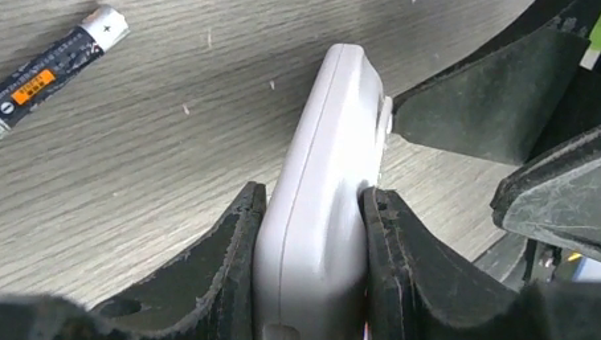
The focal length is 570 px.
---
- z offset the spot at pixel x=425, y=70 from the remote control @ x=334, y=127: 127 millimetres
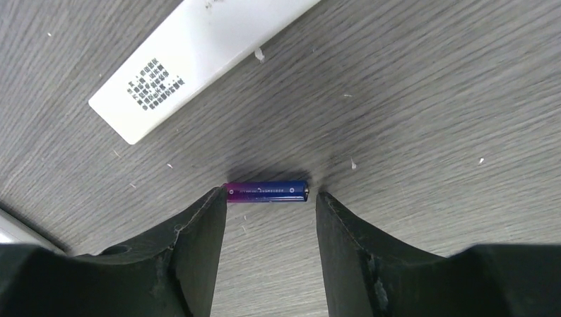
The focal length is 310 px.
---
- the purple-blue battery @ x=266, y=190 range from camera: 148 millimetres
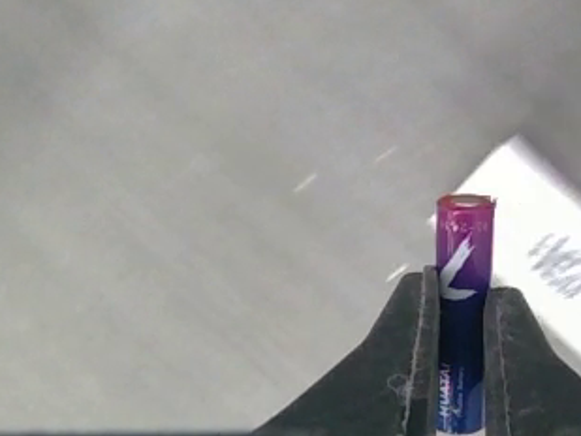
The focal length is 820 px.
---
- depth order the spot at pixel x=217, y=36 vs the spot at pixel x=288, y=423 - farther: The spot at pixel x=217, y=36
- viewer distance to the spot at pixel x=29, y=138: 249 millimetres
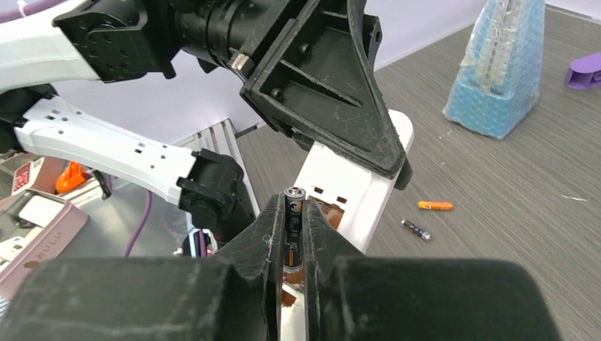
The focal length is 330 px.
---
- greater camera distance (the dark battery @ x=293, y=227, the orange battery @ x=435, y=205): The orange battery
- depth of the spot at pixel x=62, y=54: 266 millimetres
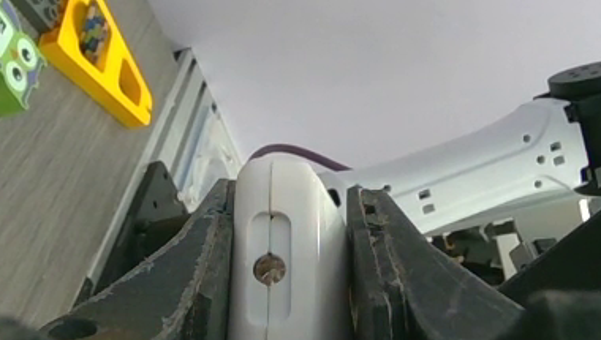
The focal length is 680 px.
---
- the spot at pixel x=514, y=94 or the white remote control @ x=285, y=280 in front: The white remote control @ x=285, y=280
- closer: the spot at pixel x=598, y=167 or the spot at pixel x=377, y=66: The spot at pixel x=598, y=167
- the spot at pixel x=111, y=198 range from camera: 502 millimetres
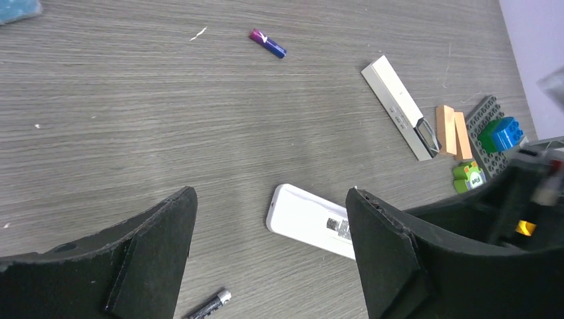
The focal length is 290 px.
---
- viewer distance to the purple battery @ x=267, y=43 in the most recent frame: 312 millimetres
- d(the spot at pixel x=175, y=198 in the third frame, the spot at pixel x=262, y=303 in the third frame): 38 millimetres
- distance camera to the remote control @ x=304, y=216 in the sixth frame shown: 280 millimetres
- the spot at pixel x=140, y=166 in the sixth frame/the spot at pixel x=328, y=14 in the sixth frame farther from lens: The spot at pixel x=328, y=14 in the sixth frame
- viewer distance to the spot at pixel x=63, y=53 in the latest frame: 229 millimetres
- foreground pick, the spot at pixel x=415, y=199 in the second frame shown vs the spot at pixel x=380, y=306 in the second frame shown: The spot at pixel x=380, y=306 in the second frame shown
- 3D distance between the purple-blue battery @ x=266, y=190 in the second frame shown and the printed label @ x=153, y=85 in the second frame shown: 69 millimetres
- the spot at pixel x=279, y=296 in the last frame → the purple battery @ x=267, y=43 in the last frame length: 261 millimetres
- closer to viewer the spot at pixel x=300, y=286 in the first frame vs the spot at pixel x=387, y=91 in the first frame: The spot at pixel x=300, y=286 in the first frame
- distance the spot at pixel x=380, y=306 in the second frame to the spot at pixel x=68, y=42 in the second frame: 158 millimetres
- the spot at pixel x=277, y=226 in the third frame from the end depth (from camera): 105 millimetres
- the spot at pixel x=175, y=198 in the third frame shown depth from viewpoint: 238 millimetres
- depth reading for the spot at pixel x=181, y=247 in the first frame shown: 200 millimetres
